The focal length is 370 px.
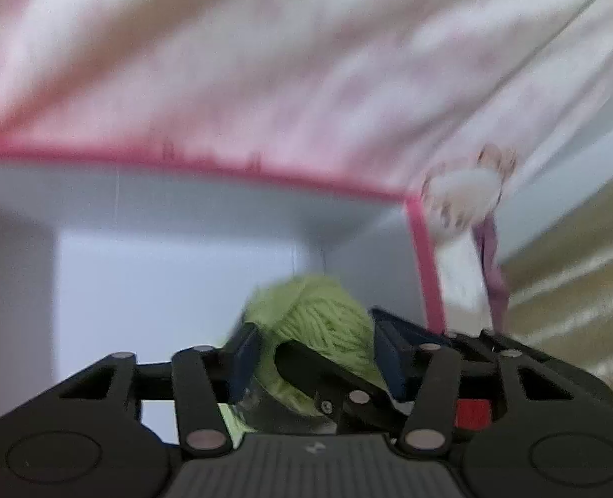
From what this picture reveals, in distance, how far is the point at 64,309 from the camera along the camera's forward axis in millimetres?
197

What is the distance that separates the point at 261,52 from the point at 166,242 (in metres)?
0.134

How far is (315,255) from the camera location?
29.2 cm

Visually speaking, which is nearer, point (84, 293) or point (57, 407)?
point (57, 407)

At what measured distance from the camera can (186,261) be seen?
243 mm

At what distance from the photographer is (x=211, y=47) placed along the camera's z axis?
0.481 feet

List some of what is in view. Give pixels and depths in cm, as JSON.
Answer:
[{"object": "green yarn ball", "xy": [318, 320], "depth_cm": 14.8}, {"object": "pink-rimmed box", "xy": [169, 156], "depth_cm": 14.7}, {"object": "curtain", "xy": [609, 275], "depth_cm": 49.8}]

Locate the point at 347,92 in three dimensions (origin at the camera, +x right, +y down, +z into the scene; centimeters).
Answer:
(2.1, -8.2, 18.3)

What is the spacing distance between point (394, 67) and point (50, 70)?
0.542 feet

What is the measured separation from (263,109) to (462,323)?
288mm

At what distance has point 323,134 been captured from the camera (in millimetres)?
201

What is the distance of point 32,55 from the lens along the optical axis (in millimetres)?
113

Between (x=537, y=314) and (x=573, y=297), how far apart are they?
86 mm

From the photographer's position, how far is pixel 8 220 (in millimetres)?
165

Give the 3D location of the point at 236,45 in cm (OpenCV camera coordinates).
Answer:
(-3.2, -9.1, 14.9)

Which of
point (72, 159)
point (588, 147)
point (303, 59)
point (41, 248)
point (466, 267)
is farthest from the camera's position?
point (588, 147)

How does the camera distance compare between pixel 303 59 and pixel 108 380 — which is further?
pixel 303 59

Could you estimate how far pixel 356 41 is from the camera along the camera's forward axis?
0.159 m
